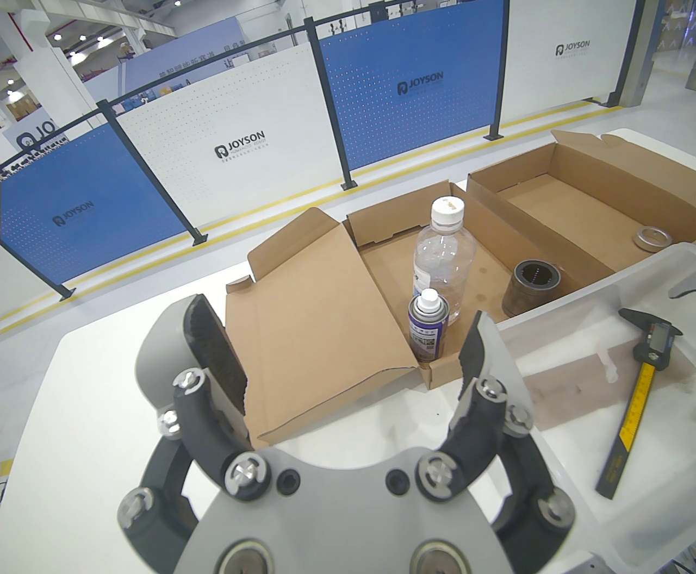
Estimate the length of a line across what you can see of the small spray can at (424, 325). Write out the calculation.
Real size ≈ 4.2 cm
Endpoints: (409, 325), (447, 325)
Size in pixels = 447 - 409 = 38 px
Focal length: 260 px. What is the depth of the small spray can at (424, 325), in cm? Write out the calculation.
Distance = focal length * real size / size in pixels = 260 * 4.2 / 38 = 28.7 cm
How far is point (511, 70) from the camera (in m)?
2.022
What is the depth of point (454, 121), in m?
2.248
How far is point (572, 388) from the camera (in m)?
0.283
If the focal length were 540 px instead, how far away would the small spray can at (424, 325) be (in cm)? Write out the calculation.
Distance = focal length * real size / size in pixels = 540 * 4.2 / 38 = 59.7 cm
